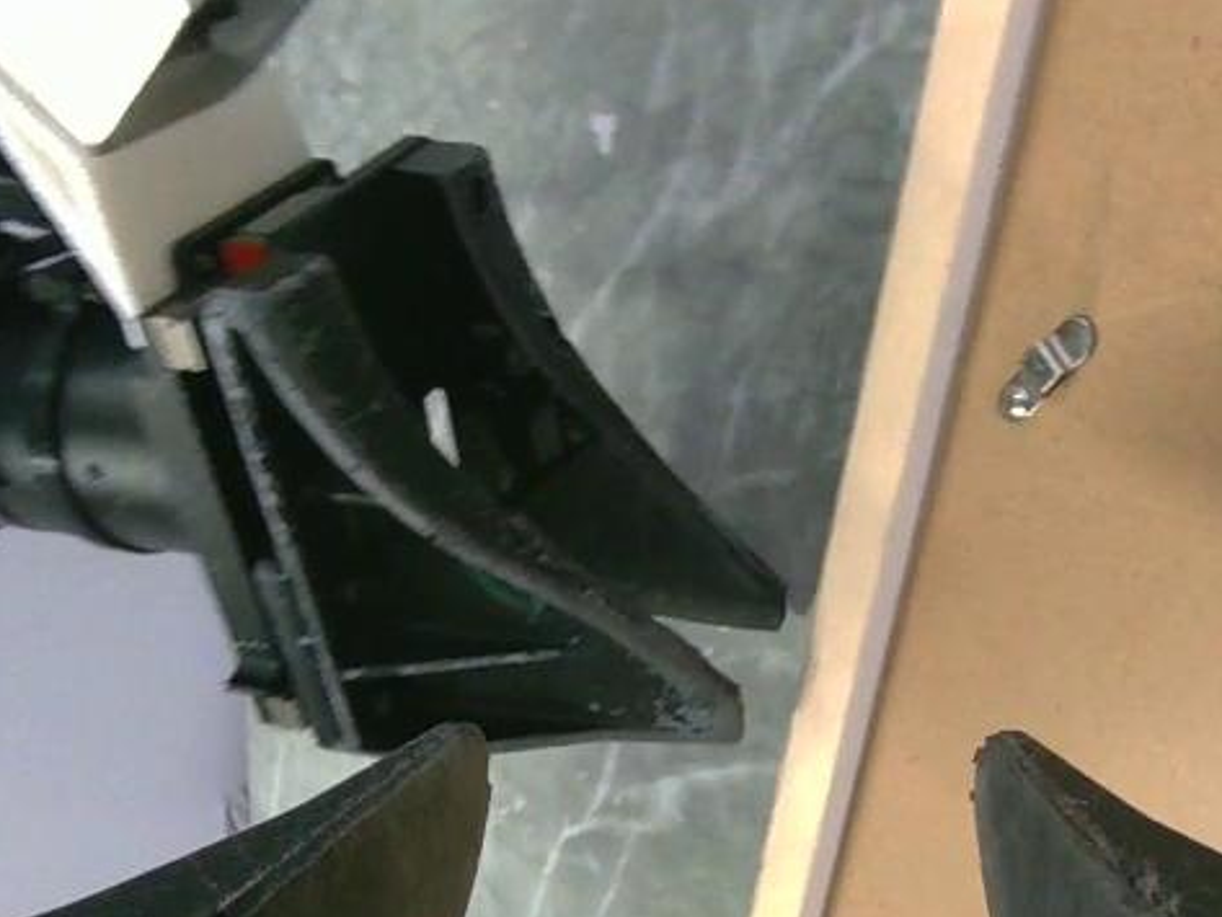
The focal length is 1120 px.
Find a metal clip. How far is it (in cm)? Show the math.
Position in the image: (1063, 350)
Endpoints: (1001, 412), (1091, 323)
Size in the image = √((1091 - 1001)² + (412 - 323)²) = 127 px
Real size ≈ 2.2 cm
Distance from the camera = focal length × real size / size in the image = 1120 × 2.2 / 127 = 19.4 cm
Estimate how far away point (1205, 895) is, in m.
0.086
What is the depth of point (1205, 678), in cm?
18.4
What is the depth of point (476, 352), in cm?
23.2
